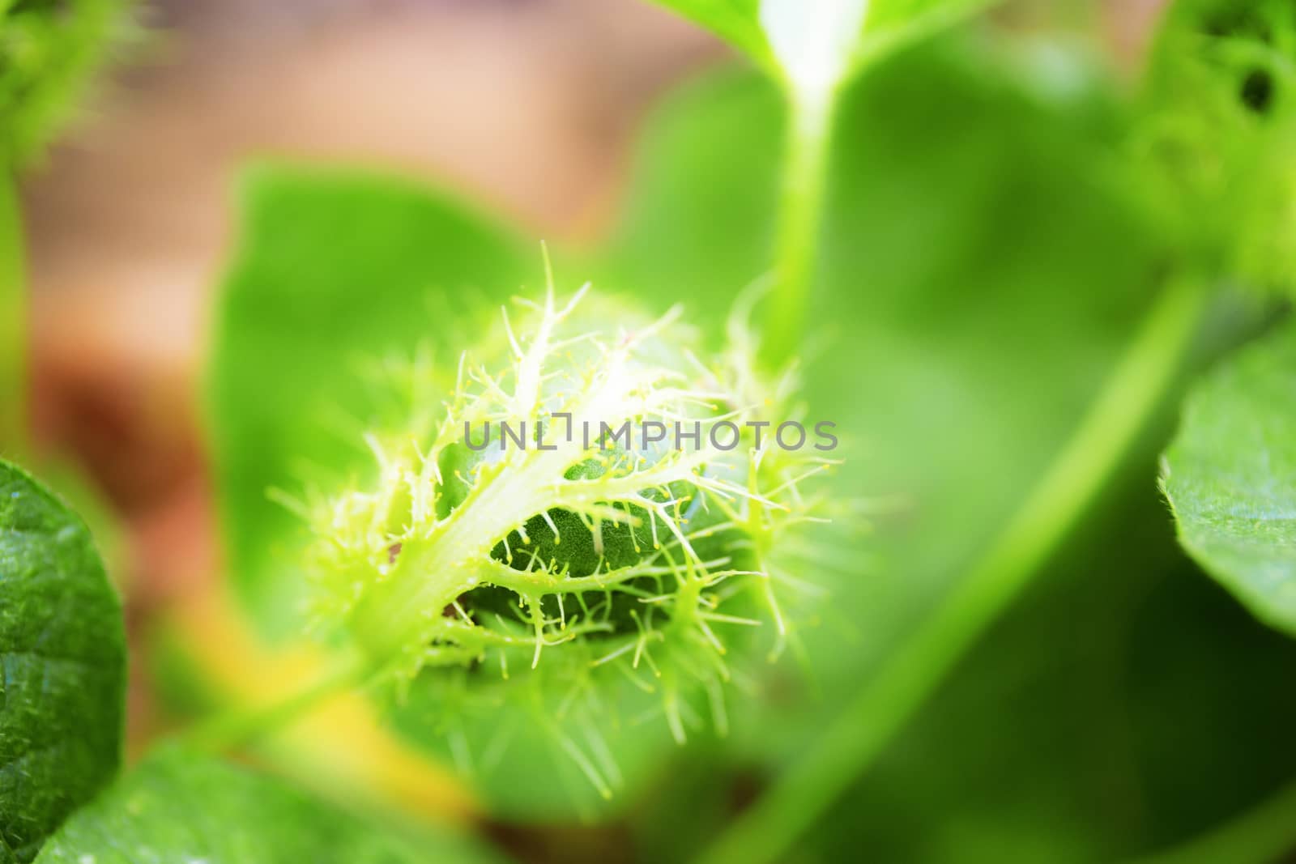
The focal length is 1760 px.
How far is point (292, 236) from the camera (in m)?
0.145
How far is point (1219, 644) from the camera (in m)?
0.144
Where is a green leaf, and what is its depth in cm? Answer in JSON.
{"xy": [328, 395], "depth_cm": 14.6}
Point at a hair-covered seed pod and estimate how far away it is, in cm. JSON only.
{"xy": [574, 526], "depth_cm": 9.4}
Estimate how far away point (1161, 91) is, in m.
0.124
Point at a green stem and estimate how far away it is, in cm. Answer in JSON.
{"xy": [799, 224], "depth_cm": 11.4}
